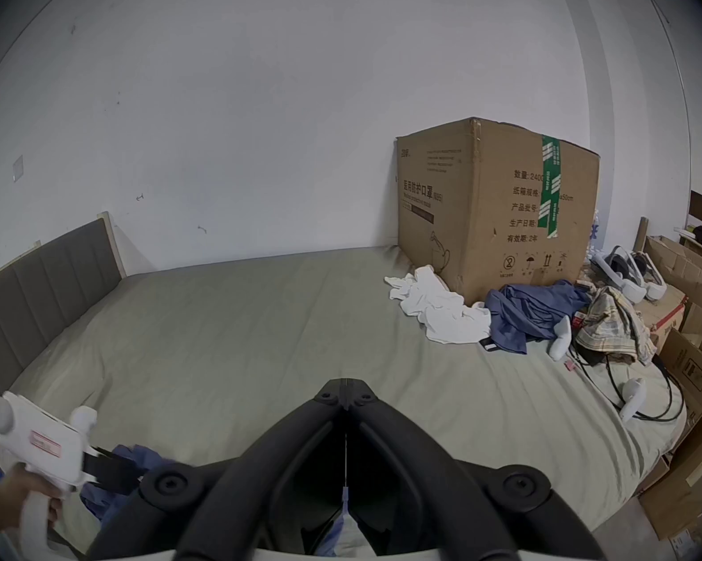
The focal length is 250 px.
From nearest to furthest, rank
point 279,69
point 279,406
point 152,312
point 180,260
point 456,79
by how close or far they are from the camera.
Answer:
1. point 279,406
2. point 152,312
3. point 279,69
4. point 456,79
5. point 180,260

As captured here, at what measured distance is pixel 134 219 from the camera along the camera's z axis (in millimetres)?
965

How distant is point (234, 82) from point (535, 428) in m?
1.449

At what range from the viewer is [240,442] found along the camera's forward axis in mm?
329

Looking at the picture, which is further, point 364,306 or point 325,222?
point 325,222

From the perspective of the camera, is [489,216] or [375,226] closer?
[489,216]

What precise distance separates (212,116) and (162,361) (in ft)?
3.251

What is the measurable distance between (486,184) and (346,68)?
0.819 m

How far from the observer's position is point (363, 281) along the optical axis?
840mm

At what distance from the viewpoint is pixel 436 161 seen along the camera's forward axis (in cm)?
66.0

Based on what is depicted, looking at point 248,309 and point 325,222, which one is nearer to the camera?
point 248,309

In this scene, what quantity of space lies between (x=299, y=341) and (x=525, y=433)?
501 millimetres

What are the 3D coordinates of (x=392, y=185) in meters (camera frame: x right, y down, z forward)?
(0.188, -0.430, 1.084)

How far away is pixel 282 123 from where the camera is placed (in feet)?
2.978

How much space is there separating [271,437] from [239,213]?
1.151 m

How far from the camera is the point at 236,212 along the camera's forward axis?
1.045m

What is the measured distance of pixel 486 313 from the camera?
54.0cm

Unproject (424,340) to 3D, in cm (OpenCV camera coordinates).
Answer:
(16.7, 13.7, 55.0)

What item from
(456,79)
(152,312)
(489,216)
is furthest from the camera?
(456,79)

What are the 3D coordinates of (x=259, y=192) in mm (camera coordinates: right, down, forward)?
(-402, -388, 1024)

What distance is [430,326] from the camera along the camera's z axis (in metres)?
0.556

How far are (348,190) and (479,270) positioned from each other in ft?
2.277

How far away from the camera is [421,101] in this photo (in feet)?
3.012
